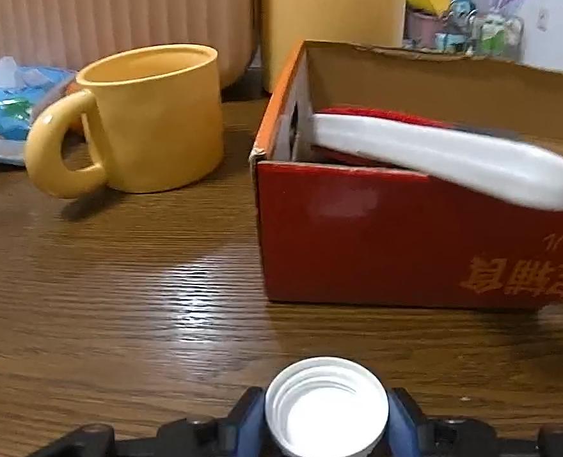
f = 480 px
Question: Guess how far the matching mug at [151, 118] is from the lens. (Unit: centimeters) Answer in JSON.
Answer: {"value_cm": 27.5}

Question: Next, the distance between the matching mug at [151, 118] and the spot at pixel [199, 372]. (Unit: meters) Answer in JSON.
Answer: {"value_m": 0.160}

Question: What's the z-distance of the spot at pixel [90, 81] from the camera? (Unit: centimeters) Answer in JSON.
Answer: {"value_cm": 29.6}

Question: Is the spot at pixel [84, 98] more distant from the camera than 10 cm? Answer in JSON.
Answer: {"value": true}

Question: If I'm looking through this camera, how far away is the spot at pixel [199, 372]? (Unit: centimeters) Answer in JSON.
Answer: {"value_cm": 18.3}

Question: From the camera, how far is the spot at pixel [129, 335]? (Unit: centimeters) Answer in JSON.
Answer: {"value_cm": 20.1}

